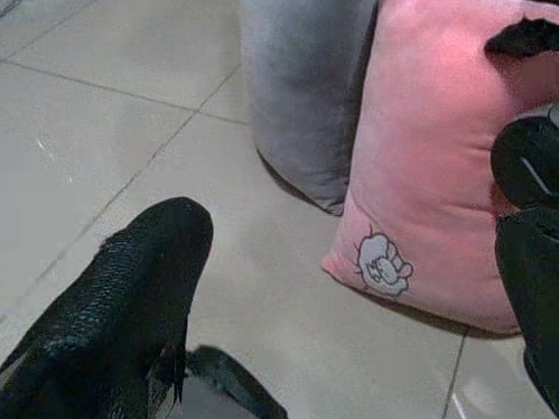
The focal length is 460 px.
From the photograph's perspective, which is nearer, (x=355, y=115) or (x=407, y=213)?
(x=407, y=213)

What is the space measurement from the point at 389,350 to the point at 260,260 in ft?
0.714

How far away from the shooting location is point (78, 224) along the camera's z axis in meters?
0.768

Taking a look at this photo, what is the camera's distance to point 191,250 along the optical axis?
0.090m

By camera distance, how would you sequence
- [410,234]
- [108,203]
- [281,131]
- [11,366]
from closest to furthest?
[11,366] → [410,234] → [281,131] → [108,203]

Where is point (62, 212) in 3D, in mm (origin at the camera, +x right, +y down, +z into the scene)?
(-359, 4, 789)

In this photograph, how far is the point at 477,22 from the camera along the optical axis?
408mm

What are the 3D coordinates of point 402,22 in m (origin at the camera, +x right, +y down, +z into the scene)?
(0.127, -0.192, 0.454)

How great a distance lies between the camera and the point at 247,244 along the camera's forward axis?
694 mm

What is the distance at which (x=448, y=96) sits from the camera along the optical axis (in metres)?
0.424

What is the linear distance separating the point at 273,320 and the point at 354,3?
403 millimetres

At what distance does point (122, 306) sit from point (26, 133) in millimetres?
996

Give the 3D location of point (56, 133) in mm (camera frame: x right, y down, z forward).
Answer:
(-431, -148, 917)

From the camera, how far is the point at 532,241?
0.279ft

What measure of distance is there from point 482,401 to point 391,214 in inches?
9.63

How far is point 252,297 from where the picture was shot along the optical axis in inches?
25.22

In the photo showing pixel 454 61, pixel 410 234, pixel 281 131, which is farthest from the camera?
pixel 281 131

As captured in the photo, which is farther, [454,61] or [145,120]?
[145,120]

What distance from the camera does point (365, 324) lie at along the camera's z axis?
0.600m

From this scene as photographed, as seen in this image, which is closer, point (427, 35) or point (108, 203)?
point (427, 35)

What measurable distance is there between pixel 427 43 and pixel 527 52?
95mm

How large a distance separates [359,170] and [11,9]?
1.215m

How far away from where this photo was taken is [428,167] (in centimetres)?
45.8
